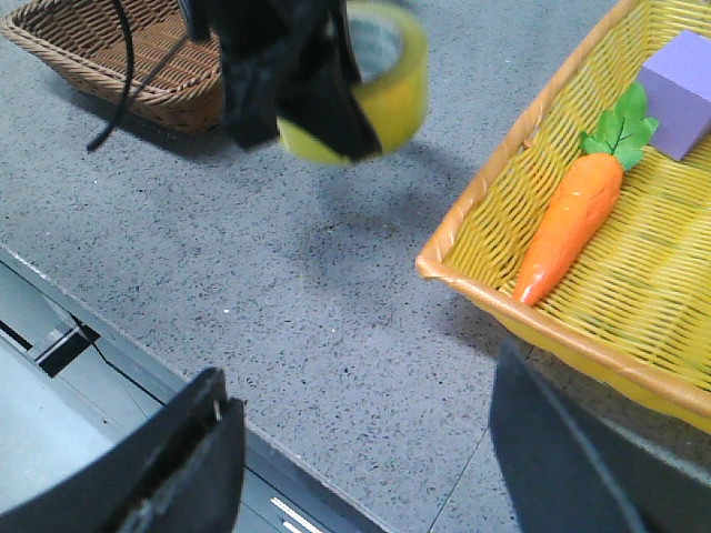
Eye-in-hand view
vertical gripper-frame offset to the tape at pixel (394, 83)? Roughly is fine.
Up by 0.05 m
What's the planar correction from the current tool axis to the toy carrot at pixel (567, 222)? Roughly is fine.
Right by 0.13 m; down by 0.03 m
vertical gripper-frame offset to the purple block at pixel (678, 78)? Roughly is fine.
Up by 0.05 m
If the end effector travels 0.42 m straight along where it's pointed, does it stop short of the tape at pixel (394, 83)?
No
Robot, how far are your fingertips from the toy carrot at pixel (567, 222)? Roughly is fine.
About 0.28 m
